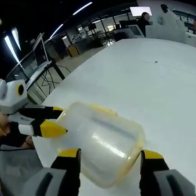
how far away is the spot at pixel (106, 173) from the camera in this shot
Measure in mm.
115 mm.
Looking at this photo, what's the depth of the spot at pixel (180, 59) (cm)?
Looks like 27.9 cm.
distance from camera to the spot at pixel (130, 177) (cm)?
Looks like 11.0 cm.
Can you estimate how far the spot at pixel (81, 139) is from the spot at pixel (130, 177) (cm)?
Somewhere around 12.7 cm.
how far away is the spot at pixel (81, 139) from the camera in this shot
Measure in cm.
Roughly 17.3 cm from the viewpoint.
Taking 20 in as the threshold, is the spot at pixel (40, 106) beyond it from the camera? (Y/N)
N.
